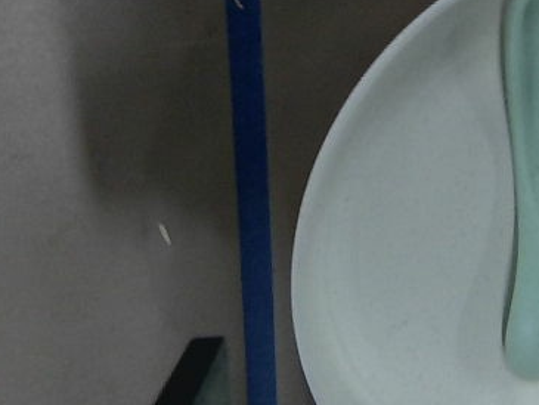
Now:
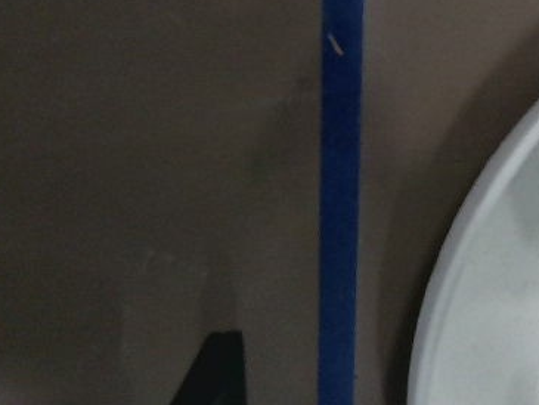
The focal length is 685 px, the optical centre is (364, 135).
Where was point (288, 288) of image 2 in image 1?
[209, 192]
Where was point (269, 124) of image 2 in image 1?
[185, 62]
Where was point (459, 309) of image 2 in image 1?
[354, 217]
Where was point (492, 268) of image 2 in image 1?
[382, 185]
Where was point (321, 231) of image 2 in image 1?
[233, 148]
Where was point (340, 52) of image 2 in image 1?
[241, 7]
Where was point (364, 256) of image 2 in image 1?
[271, 170]
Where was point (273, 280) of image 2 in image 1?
[197, 184]
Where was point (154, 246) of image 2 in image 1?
[100, 152]
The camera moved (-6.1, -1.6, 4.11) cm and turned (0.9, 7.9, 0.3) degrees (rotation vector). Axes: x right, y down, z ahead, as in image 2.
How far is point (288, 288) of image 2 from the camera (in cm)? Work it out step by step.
In image 1: (209, 192)
Lens distortion: small
Without the rotation = (209, 192) rotated by (-0.9, -7.9, -0.3) degrees = (106, 207)
Parallax in x = 106 − 288 = -182 px
Pixels from centre = 106 − 364 = -258 px
Depth = (focal length × move right − pixels from centre × move ahead) / parallax = (685 × (-6.1) − (-258) × 4.11) / (-182) = (-4178.5 − (-1060.38)) / (-182) = -3118.12 / (-182) = 17.1 cm
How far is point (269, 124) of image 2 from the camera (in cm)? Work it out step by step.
In image 1: (185, 62)
Lens distortion: small
Without the rotation = (185, 62) rotated by (-0.9, -7.9, -0.3) degrees = (80, 71)
Parallax in x = 80 − 269 = -189 px
Pixels from centre = 80 − 364 = -284 px
Depth = (focal length × move right − pixels from centre × move ahead) / parallax = (685 × (-6.1) − (-284) × 4.11) / (-189) = (-4178.5 − (-1167.24)) / (-189) = -3011.26 / (-189) = 15.9 cm
